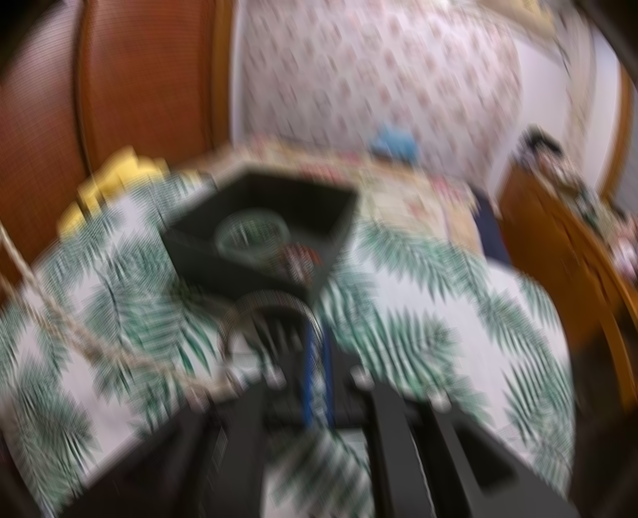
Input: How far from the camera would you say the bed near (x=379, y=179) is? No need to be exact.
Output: around 44 inches
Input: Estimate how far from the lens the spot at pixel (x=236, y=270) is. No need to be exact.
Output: around 6 inches
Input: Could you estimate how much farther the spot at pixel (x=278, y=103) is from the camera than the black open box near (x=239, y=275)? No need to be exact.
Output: around 63 inches
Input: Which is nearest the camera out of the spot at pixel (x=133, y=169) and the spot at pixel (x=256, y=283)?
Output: the spot at pixel (x=256, y=283)
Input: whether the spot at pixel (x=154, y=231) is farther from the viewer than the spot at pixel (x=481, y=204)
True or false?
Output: false
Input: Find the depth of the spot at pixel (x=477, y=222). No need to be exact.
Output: around 37 inches
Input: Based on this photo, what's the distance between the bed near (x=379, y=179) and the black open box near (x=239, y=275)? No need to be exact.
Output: around 43 inches
